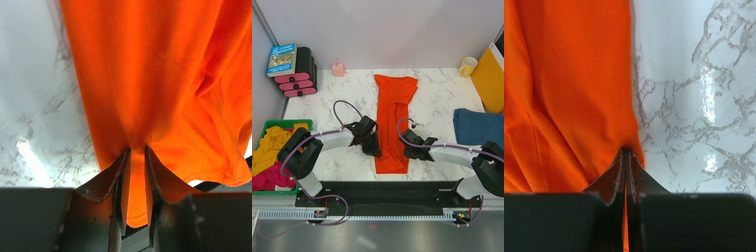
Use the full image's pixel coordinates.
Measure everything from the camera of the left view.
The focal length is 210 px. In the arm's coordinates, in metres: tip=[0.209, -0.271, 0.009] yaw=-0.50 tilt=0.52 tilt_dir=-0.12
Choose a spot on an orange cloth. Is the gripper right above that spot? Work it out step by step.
Orange cloth: at (136, 173)
Going straight down, the gripper lands at: (135, 152)
Offset right in the image ≈ -0.003 m
Offset up in the image ≈ -0.018 m
Image right, in the arm's axes = (cos(yaw), sin(yaw)) = (cos(-0.50), sin(-0.50)) = (0.878, -0.479)
Image up, in the arm's axes = (-sin(yaw), cos(yaw)) = (0.479, 0.878)
Move = offset right × image right + offset up × image up = -0.003 × (0.878, -0.479) + (-0.018) × (0.479, 0.878) = (-0.011, -0.014) m
Target = tip + move = (0.209, -0.271) + (-0.011, -0.014) = (0.198, -0.285) m
Distance to move = √((-0.011)² + (-0.014)²) = 0.018 m
Lined up (within 0.02 m)? 0.018 < 0.02, so yes
